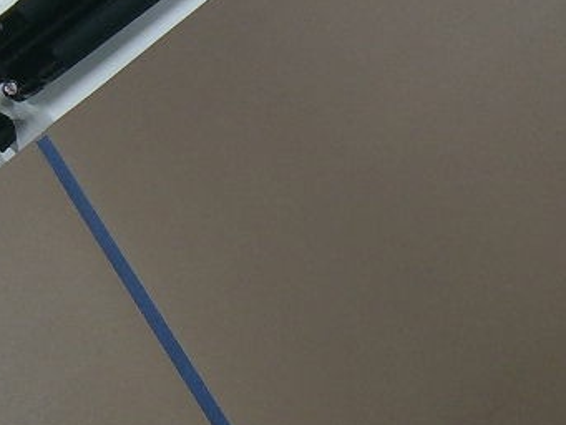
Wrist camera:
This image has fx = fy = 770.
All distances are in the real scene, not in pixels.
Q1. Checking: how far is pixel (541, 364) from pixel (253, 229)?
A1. 19.3 cm

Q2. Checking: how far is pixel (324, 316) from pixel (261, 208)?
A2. 8.3 cm

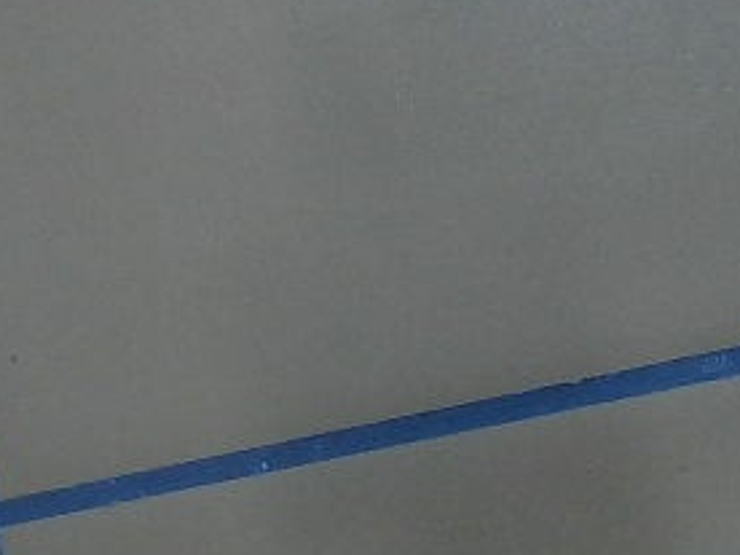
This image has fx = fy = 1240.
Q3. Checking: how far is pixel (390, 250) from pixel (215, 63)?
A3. 10.2 cm

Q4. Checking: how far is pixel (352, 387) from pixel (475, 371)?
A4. 4.6 cm

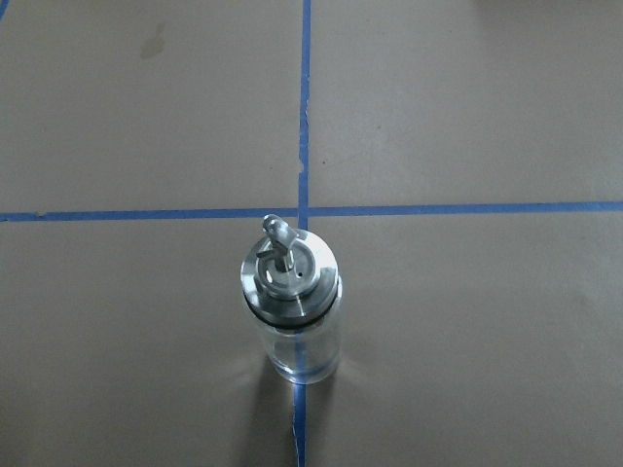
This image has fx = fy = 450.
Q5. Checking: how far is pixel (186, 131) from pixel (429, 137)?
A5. 26.1 cm

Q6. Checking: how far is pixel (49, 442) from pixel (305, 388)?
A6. 20.7 cm

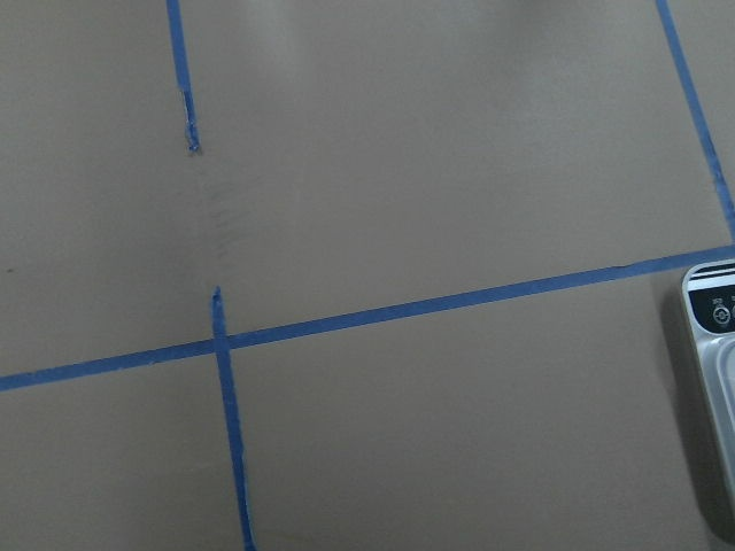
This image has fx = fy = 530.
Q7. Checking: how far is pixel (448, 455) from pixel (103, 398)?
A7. 24.7 cm

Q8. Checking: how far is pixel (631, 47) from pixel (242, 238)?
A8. 34.8 cm

